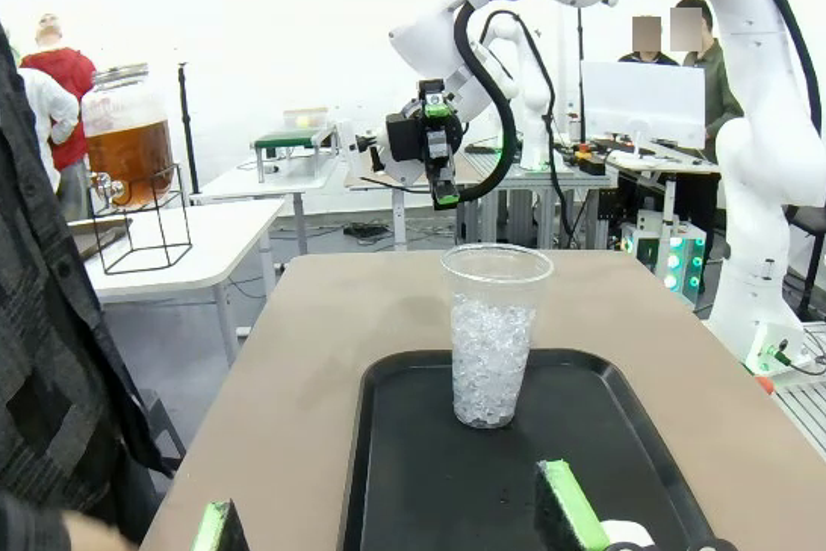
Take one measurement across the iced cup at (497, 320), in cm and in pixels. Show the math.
True span ≈ 15.7 cm
Endpoints: (497, 244), (497, 426)
Span in pixels = 426 − 244 = 182 px
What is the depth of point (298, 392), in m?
0.546
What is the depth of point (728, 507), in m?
0.354
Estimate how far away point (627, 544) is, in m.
0.097
